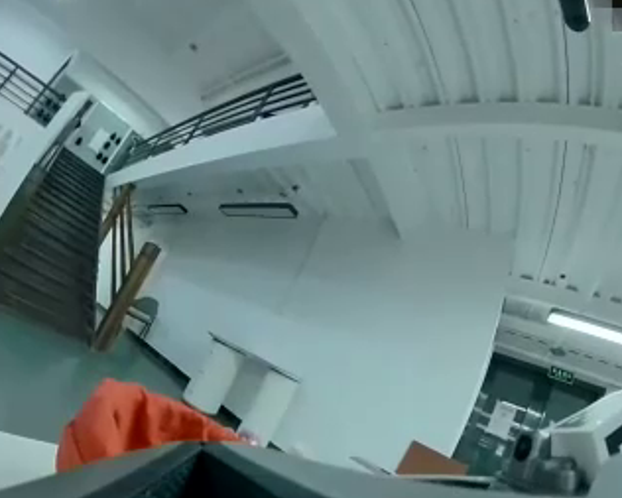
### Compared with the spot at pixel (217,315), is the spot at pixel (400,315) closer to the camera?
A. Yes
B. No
A

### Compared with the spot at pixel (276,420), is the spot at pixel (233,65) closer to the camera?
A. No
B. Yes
A

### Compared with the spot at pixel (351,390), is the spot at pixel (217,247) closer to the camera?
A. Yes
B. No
B

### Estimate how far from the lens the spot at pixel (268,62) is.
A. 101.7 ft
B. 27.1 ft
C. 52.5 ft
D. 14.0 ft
D

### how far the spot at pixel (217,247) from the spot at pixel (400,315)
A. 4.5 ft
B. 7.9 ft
B

